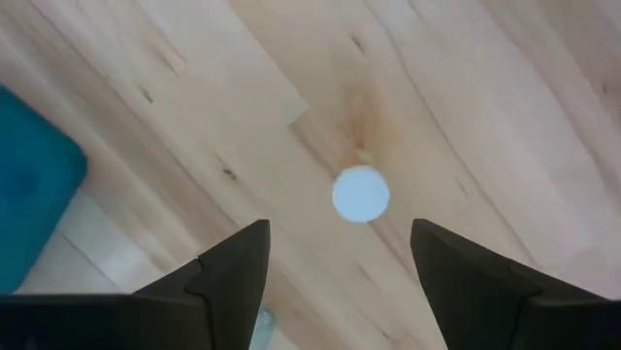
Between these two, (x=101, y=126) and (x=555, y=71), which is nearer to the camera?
(x=555, y=71)

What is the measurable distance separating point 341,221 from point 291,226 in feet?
0.114

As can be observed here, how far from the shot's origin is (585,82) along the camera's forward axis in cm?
17.6

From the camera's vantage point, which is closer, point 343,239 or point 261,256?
point 261,256

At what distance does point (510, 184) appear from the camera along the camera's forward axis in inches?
7.73

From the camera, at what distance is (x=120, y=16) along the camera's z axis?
0.642 ft

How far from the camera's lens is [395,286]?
8.85 inches

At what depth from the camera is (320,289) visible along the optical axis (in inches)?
9.15

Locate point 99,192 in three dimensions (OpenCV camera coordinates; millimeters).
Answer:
(-157, 12, 231)

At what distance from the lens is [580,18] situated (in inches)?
6.63

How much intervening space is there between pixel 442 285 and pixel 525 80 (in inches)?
6.05

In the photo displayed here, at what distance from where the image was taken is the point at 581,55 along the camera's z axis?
173 millimetres

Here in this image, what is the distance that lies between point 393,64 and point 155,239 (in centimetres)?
20.7

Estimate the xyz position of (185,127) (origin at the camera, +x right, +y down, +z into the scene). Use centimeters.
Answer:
(-8.4, -3.3, 21.0)

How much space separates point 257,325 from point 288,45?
0.656 feet

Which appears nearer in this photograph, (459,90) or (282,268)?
(459,90)

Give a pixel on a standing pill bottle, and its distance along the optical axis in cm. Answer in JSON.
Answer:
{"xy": [361, 194], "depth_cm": 14.4}

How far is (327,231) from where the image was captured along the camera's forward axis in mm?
219
